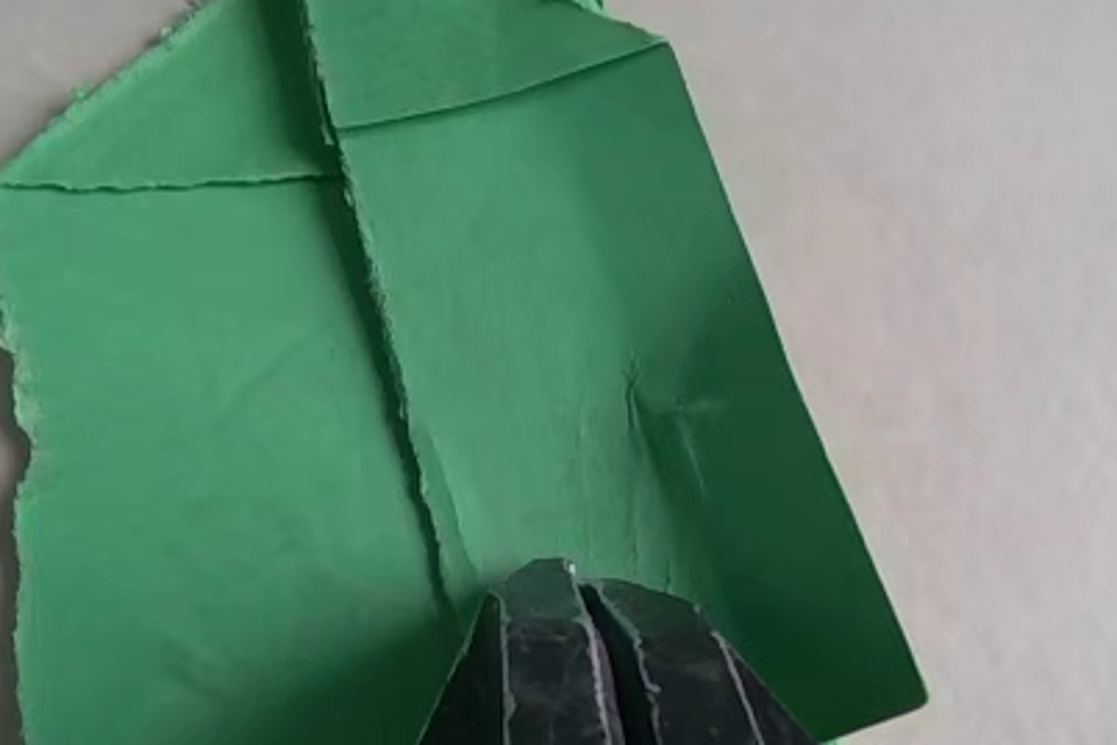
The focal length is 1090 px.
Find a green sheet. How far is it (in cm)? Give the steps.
Location: (382, 315)
Edges: (34, 446), (736, 234)
Span in pixels = √((736 - 34)² + (446 - 234)²) = 733 px
Real span ≈ 7.5 cm
Depth = focal length · real span / span in pixels = 1090 · 7.5 / 733 = 11.2 cm
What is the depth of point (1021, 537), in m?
0.109
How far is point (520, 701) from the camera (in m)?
0.073
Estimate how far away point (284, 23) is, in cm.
12.1
